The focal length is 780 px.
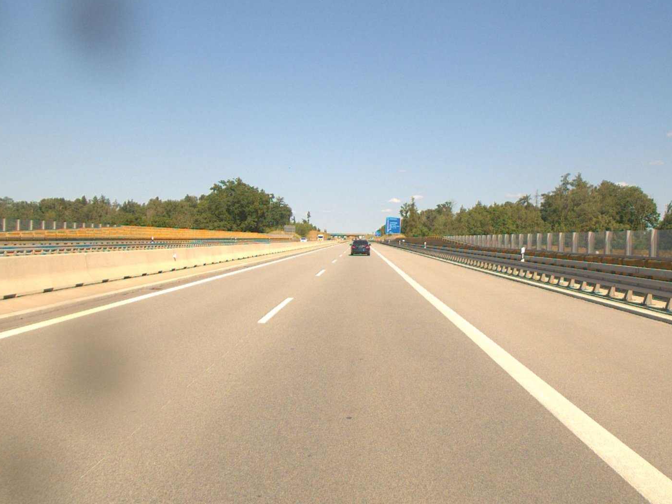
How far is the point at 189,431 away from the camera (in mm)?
6282

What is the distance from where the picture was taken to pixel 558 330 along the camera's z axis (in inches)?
510

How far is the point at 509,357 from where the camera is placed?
10089mm

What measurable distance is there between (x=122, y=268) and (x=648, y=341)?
17084 millimetres

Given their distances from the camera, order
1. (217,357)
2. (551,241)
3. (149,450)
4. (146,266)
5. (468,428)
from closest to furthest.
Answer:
1. (149,450)
2. (468,428)
3. (217,357)
4. (146,266)
5. (551,241)

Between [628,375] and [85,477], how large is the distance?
6138mm

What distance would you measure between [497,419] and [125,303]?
12.8 metres

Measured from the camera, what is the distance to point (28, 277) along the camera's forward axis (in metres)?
17.7

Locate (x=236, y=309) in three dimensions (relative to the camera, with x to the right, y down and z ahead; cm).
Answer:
(-207, 115, 1648)

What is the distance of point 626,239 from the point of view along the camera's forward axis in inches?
905

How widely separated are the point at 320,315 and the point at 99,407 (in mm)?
8418

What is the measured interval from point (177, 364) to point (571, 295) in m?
14.3

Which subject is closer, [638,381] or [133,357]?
[638,381]

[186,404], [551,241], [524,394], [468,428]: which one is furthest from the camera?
[551,241]

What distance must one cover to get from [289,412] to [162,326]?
7037 mm

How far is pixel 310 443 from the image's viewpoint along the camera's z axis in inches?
232

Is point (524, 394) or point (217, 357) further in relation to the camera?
point (217, 357)

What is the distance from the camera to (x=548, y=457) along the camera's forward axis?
217 inches

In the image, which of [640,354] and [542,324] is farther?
[542,324]

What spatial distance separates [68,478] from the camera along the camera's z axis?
5027 mm

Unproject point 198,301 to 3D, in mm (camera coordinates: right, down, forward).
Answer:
(-3261, 1109, 18848)

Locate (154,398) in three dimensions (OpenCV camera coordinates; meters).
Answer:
(-1.71, 1.31, 7.49)

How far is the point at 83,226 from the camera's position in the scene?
63.9 m
